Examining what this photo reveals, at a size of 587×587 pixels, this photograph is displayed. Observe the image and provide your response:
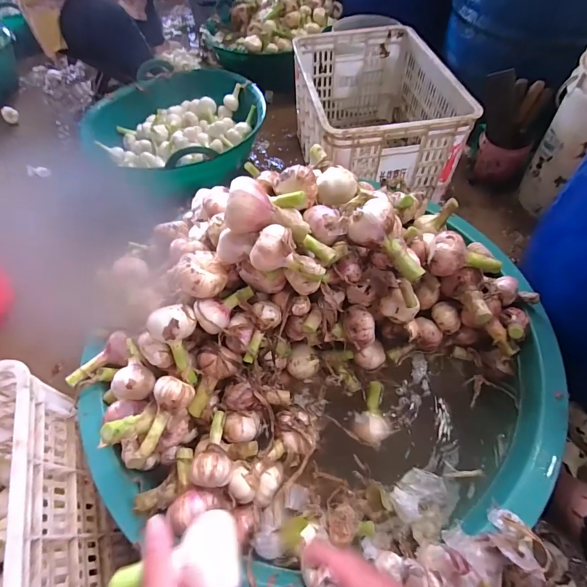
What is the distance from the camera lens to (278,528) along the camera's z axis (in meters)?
0.453

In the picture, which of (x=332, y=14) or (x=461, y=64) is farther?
(x=332, y=14)

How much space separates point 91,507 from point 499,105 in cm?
132.5

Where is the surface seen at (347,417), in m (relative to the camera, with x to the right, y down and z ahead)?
(0.083, 0.193, 0.539)

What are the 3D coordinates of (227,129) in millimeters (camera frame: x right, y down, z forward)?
(-210, -525, 1117)

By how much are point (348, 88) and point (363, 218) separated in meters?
1.027

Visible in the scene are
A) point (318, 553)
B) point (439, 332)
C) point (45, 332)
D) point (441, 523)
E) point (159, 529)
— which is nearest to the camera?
point (159, 529)

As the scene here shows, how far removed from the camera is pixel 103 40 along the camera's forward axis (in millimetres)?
1280

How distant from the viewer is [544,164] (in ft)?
3.128

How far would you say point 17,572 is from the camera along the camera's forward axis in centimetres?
35.1

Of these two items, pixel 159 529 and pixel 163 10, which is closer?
pixel 159 529

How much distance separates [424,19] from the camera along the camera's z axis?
1.281 m

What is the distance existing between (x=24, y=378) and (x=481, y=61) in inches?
56.07

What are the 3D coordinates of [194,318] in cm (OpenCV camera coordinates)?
(-12.5, 3.2, 43.8)

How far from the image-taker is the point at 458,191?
1117mm

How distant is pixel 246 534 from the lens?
0.435 m

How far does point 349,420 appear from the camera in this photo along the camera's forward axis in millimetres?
537

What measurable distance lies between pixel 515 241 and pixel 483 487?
74.4 cm

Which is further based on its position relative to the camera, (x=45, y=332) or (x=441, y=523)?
(x=45, y=332)

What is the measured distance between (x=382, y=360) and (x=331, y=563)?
315 millimetres

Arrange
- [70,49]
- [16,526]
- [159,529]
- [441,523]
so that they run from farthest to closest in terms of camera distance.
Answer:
1. [70,49]
2. [441,523]
3. [16,526]
4. [159,529]

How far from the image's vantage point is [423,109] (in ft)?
3.440

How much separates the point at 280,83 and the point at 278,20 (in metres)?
0.240
